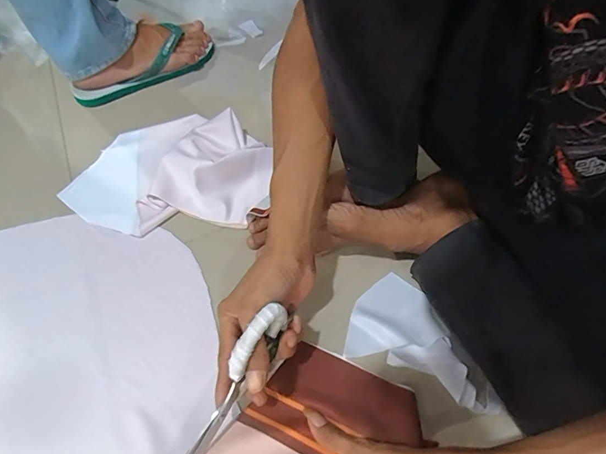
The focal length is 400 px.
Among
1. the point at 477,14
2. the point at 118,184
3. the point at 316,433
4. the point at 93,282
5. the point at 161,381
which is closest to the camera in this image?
the point at 477,14

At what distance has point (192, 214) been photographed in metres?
0.524

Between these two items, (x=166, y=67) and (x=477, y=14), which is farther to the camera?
(x=166, y=67)

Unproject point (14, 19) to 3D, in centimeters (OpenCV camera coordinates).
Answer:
(-59.4, -42.8, 82.5)

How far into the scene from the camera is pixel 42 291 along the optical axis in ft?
1.534

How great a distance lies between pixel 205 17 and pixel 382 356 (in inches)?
30.53

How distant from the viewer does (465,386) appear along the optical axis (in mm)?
383

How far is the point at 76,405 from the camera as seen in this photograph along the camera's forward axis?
0.396 meters

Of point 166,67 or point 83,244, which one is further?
point 166,67

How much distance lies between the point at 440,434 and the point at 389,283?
0.158 meters

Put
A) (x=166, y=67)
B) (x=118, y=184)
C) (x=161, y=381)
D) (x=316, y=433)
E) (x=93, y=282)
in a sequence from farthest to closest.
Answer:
1. (x=166, y=67)
2. (x=118, y=184)
3. (x=93, y=282)
4. (x=161, y=381)
5. (x=316, y=433)

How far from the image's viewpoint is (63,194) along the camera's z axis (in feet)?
1.813

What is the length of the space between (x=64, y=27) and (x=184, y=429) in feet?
1.957

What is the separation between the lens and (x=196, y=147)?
0.551 meters

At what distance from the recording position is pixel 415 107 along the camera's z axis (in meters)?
0.331

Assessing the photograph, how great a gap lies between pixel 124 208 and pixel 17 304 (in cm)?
16.6

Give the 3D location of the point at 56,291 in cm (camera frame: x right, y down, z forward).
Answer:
(-28.7, 7.5, 46.7)

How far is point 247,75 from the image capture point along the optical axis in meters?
0.718

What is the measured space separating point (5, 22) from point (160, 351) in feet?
2.685

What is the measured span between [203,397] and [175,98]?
539 millimetres

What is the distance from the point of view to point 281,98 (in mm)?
400

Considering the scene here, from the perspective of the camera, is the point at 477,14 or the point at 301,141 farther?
the point at 301,141

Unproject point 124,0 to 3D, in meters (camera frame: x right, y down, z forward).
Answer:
(-0.382, -0.486, 0.861)
